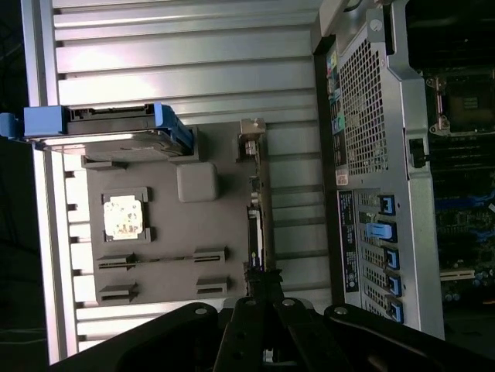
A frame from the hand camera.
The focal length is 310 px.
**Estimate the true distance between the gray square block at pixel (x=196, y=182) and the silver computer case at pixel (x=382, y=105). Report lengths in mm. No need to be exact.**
152 mm.

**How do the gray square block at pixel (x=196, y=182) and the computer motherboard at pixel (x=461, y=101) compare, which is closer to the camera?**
The gray square block.

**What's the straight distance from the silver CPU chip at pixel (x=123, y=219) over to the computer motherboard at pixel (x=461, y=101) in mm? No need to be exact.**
416 mm.

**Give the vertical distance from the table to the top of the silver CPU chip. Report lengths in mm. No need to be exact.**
24 mm.

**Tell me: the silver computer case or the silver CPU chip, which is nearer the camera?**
The silver computer case.

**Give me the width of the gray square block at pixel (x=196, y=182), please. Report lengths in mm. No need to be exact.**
28 mm.

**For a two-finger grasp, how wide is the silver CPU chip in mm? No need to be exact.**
43 mm.

